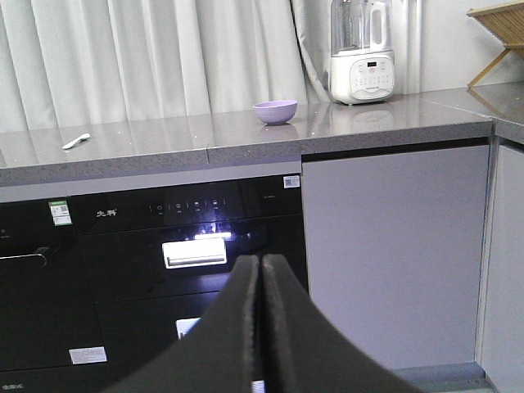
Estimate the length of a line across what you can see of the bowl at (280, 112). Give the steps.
Physical size ≈ 11.7 cm
Endpoints: (255, 114), (295, 111)
Apparent size = √((295 − 255)² + (114 − 111)²) = 40 px
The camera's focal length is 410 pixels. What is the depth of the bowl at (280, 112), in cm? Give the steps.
Distance = focal length × physical size / apparent size = 410 × 11.7 / 40 = 119.9 cm
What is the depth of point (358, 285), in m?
1.14
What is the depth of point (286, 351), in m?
0.07
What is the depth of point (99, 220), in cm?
106.3
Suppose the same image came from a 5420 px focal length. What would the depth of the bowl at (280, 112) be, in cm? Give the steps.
Distance = focal length × physical size / apparent size = 5420 × 11.7 / 40 = 1585.3 cm
